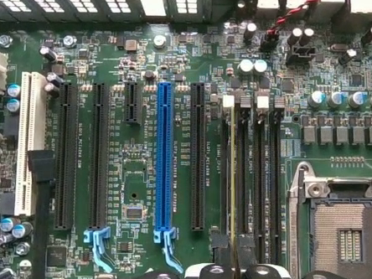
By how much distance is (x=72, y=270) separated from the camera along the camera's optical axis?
0.21 m

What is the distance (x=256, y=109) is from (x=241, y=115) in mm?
10

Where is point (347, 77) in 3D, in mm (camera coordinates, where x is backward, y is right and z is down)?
(-209, 106, -41)

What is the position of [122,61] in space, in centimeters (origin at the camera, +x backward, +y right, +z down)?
(-21.8, -4.1, -5.1)

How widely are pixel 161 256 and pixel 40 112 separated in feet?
0.38

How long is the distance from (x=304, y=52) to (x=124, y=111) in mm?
120

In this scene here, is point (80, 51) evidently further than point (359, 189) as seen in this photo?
Yes

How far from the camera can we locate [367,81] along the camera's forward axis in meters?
0.21

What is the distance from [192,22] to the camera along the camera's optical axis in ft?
0.72

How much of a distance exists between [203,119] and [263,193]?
6.0cm

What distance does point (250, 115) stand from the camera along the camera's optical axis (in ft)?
0.67

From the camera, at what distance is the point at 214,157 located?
0.684 ft

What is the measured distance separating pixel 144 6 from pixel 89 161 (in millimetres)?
101

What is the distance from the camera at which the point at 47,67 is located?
0.723 ft

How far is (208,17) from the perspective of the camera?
0.21 meters

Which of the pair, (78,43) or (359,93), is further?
(78,43)

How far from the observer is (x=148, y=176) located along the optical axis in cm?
21.1

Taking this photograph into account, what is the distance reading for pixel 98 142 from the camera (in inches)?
8.19

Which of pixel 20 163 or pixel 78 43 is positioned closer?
pixel 20 163

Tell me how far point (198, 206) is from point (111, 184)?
0.187 feet

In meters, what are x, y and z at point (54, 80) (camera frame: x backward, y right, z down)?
(-0.209, -0.081, -0.037)
